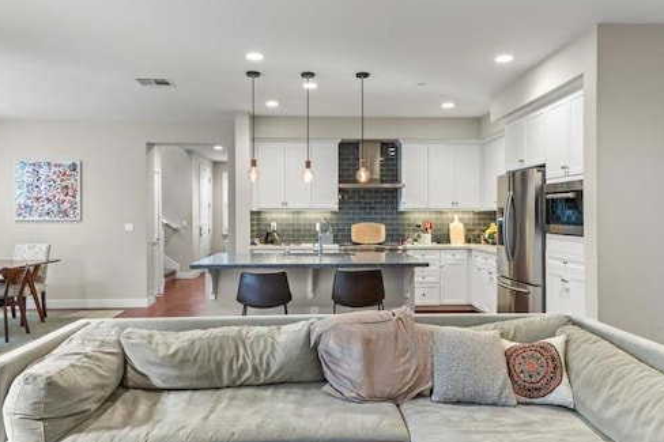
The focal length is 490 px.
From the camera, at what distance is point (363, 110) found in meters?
6.63

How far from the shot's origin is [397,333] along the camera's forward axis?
245cm

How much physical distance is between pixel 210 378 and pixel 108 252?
5432 mm

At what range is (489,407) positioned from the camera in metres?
2.24

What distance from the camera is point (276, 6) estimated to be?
3.28 metres

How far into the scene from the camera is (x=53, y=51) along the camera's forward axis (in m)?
4.14

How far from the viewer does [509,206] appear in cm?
532

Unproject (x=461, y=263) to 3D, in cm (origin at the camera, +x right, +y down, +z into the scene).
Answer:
(182, 59, 692)

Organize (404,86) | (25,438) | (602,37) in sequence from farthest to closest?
(404,86), (602,37), (25,438)

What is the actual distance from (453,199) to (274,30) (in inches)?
169

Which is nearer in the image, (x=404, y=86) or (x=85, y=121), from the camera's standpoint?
(x=404, y=86)

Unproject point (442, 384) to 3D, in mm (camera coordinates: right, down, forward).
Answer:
(521, 767, 2319)

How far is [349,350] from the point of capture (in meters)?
2.38

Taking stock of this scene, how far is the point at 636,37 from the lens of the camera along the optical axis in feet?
12.0

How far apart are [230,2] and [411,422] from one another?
2.73m

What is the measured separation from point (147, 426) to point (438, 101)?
5120mm

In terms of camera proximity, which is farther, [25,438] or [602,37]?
[602,37]

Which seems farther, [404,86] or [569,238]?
[404,86]

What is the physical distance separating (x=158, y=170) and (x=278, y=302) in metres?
5.41

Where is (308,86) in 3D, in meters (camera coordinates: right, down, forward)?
(-0.26, -1.45, 5.29)

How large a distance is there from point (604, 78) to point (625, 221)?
3.50 ft

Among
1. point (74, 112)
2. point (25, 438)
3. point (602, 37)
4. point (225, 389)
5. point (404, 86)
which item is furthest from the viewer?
point (74, 112)

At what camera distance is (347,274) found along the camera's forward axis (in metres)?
3.93
